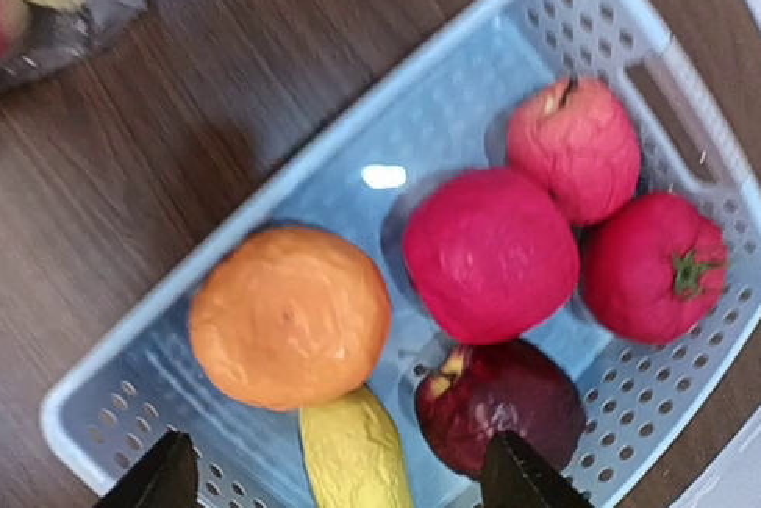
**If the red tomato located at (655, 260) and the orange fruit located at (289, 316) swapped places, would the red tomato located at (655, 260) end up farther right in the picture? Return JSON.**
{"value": "no"}

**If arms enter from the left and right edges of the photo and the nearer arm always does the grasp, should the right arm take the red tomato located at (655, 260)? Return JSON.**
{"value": "yes"}

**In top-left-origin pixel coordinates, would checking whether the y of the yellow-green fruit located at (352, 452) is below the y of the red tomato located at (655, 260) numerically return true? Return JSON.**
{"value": "no"}

